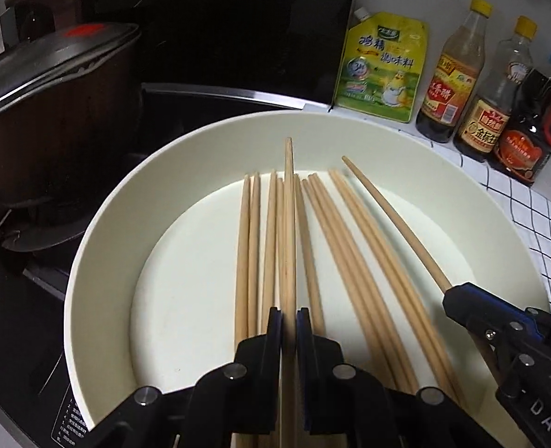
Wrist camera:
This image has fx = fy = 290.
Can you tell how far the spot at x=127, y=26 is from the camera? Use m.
0.173 m.
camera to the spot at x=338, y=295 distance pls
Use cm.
18.0 cm.
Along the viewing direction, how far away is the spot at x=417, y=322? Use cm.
16.3 cm.
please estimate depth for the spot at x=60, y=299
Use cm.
18.3 cm.
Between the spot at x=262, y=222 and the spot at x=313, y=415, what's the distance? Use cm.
16.1 cm.
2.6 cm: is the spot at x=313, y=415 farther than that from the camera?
Yep.
